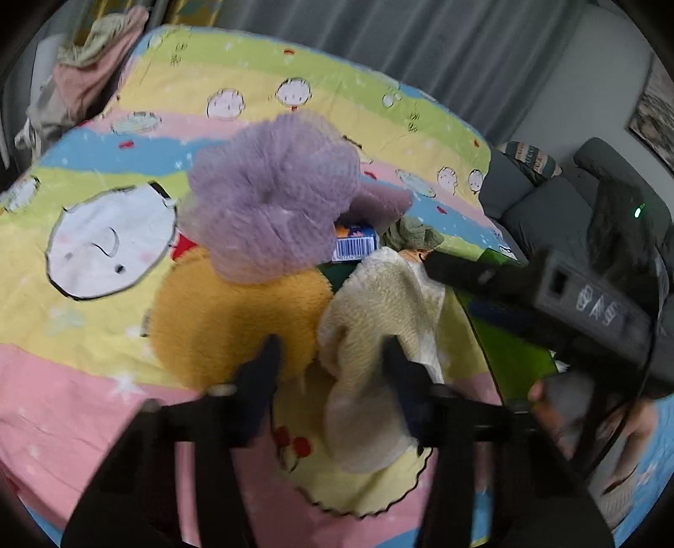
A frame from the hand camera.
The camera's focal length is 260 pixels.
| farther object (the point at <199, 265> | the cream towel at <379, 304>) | the point at <199, 265> |
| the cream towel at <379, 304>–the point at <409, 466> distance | 4.9 in |
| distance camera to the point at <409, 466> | 5.6 in |
